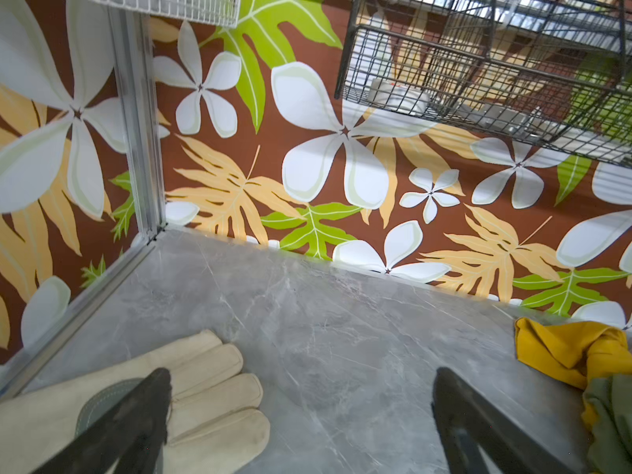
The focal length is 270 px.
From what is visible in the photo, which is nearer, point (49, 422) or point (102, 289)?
point (49, 422)

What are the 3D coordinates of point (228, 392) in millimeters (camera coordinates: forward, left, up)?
(275, 92, -152)

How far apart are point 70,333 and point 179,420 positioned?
0.176 m

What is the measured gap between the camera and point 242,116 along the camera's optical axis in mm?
415

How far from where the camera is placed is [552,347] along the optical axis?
1.478 ft

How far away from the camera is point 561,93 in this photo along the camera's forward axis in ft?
1.237

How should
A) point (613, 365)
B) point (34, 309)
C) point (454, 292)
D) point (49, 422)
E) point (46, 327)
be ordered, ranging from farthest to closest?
point (454, 292) → point (613, 365) → point (46, 327) → point (34, 309) → point (49, 422)

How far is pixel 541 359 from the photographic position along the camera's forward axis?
43.5 cm

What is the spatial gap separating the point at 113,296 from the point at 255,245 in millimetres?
232

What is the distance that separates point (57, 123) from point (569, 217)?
75.3 cm

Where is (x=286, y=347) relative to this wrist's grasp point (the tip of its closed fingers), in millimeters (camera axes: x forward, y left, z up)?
(253, 34, -85)

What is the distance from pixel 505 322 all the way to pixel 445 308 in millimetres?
112

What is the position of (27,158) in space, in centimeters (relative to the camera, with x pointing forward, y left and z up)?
(26.4, 30.8, 7.8)

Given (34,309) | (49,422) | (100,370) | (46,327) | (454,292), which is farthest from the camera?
(454,292)

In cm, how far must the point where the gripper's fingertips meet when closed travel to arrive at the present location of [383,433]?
26.2

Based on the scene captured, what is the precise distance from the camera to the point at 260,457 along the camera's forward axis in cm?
25.1

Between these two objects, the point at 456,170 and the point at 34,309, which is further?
the point at 456,170

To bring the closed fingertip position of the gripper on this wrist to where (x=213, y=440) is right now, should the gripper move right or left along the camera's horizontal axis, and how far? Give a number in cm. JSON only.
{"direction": "left", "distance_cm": 8.8}

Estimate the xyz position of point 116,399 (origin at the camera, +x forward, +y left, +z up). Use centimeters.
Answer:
(24.7, 19.4, -14.7)

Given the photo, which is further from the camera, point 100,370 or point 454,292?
point 454,292

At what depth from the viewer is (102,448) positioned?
0.203ft

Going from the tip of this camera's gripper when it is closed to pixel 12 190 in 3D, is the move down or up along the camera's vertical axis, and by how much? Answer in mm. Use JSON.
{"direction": "up", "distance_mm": 95}

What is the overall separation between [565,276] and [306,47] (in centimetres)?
60.3

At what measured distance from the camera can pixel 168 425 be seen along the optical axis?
24.2cm

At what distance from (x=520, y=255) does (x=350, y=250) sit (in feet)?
1.021

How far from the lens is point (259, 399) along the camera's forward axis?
278mm

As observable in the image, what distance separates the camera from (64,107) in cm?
29.3
